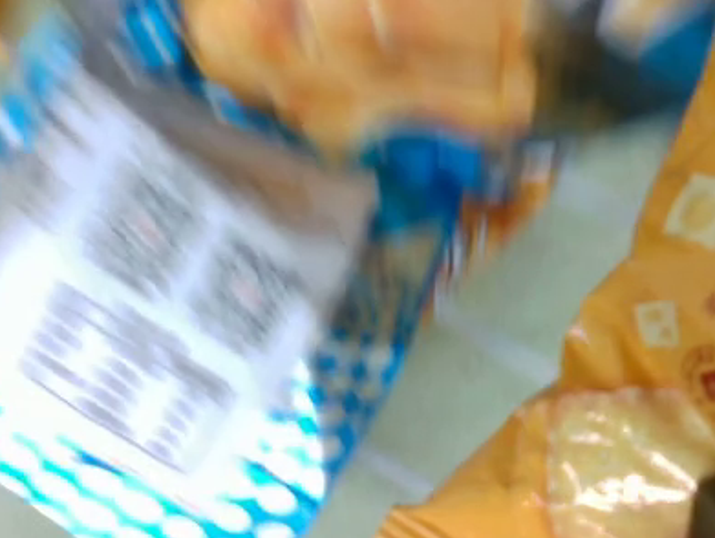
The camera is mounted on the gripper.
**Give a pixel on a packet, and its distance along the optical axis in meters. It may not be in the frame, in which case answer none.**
[675, 445], 0.111m

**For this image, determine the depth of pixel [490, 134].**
Estimated at 0.240m.

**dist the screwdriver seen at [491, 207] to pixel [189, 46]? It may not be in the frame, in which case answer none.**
none

